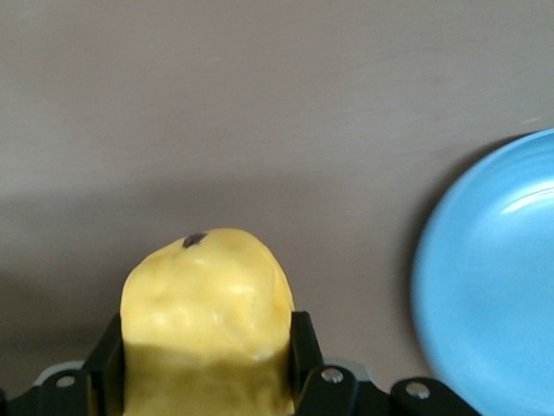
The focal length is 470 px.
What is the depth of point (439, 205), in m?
0.284
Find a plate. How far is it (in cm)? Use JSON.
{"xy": [527, 284], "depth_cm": 28.4}
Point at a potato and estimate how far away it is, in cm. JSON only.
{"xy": [205, 338], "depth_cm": 12.4}
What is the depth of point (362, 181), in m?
0.305
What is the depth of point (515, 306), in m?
0.285
